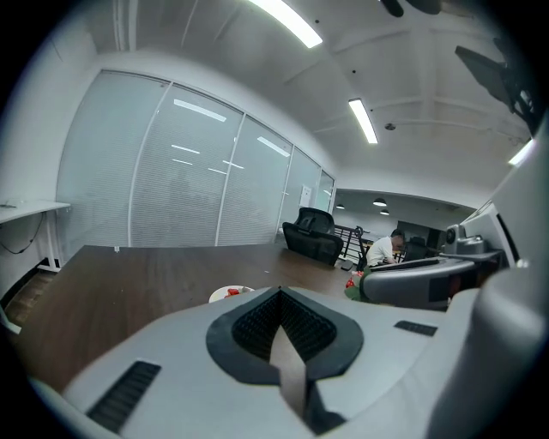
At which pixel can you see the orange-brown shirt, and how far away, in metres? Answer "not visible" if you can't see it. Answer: not visible
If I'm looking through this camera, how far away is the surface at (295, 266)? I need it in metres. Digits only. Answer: 0.68
